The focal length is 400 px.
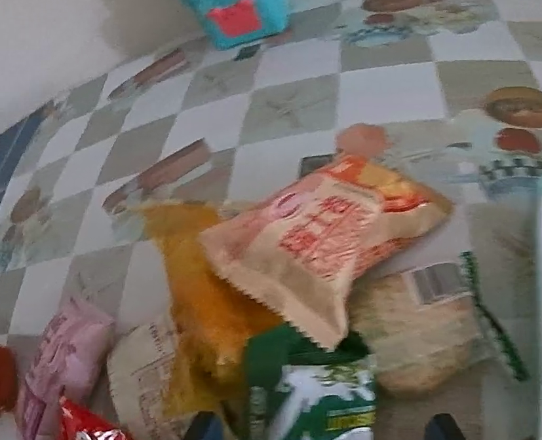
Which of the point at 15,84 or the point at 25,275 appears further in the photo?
the point at 15,84

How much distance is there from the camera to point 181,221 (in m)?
0.18

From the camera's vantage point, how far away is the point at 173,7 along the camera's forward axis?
1.279 ft

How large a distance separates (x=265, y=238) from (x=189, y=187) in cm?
13.2

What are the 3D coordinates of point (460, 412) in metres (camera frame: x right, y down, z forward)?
(0.076, 0.075, 0.135)

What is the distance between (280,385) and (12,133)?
0.59 m

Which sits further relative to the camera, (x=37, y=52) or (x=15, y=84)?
(x=15, y=84)

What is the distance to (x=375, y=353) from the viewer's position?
143mm

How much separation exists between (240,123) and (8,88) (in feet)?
1.42

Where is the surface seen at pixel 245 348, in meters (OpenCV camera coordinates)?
(-0.009, 0.044, 0.134)

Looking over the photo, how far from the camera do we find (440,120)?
0.719 feet

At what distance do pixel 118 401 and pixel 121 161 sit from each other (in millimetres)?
203

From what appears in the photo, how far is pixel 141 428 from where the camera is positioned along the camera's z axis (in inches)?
6.56

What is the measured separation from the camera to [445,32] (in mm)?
268

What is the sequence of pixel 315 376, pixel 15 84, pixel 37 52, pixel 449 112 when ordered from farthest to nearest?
pixel 15 84, pixel 37 52, pixel 449 112, pixel 315 376

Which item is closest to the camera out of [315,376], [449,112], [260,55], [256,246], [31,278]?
[315,376]

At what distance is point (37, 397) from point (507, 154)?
289 millimetres

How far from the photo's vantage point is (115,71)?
17.07 inches

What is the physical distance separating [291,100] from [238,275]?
166mm

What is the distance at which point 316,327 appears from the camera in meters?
0.13

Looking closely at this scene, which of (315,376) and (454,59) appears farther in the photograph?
(454,59)

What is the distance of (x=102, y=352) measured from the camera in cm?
19.8

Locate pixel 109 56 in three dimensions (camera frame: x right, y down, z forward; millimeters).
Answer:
(-200, -210, 444)
